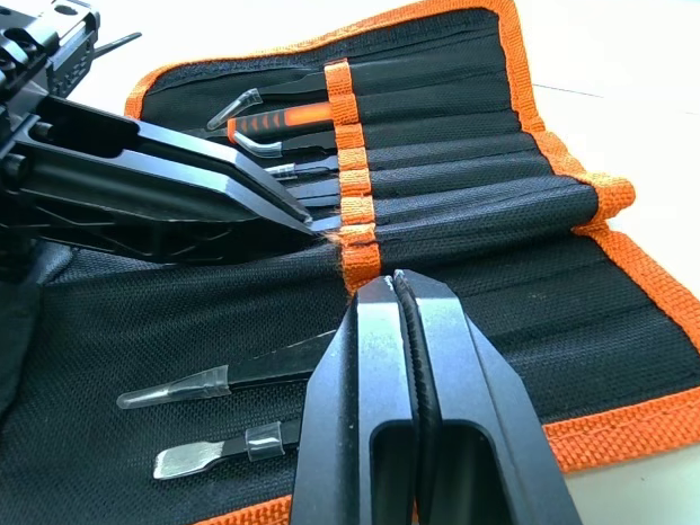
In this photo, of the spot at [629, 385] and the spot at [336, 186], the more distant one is the spot at [336, 186].
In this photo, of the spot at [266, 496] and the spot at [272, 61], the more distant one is the spot at [272, 61].
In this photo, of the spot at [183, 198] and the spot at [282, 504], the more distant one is the spot at [183, 198].
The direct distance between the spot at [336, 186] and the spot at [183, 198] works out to 53 mm.
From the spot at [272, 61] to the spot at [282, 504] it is 174 mm.
